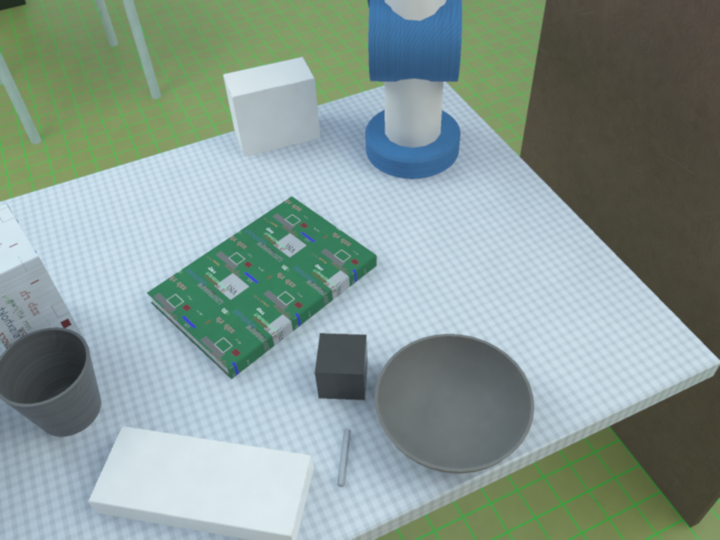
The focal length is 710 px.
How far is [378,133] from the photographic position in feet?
3.15

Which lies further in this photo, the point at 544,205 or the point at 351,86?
the point at 351,86

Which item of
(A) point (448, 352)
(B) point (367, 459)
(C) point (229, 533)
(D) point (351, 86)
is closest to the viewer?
(C) point (229, 533)

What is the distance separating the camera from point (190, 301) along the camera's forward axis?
31.41 inches

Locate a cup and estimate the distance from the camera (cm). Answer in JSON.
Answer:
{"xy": [47, 376], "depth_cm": 72.9}

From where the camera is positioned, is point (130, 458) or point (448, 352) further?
point (448, 352)

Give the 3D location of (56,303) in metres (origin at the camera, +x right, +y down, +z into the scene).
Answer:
(-0.302, 0.033, 0.706)

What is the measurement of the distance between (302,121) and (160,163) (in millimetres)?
208

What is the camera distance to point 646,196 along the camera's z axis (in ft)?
3.53

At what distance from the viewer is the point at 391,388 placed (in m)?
0.70

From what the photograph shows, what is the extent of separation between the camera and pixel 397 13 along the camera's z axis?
0.82 meters

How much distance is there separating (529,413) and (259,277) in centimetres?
33.8

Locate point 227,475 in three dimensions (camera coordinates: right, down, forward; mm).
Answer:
(-121, 188, 648)

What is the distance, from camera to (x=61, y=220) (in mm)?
920

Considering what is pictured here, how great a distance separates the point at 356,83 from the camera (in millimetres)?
2233

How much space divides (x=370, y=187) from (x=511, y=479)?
704 mm

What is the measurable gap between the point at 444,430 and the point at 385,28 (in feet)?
1.49

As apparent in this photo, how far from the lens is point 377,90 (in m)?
1.09
